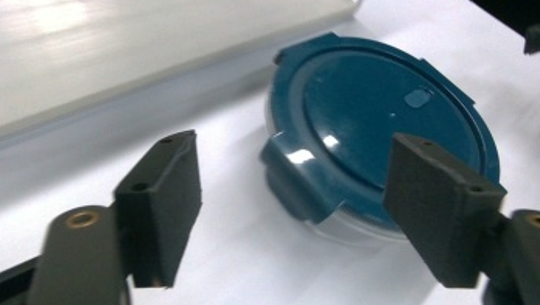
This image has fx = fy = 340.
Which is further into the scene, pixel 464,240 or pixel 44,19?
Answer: pixel 44,19
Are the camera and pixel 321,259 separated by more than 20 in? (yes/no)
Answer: no
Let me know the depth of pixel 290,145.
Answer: ~6.9 in
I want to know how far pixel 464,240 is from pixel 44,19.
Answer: ~12.2 in
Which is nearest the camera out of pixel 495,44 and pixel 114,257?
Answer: pixel 114,257
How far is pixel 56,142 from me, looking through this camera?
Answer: ~8.6 in
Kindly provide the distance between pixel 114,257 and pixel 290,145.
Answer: ~4.8 in
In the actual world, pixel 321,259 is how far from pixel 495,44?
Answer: ~16.1 in
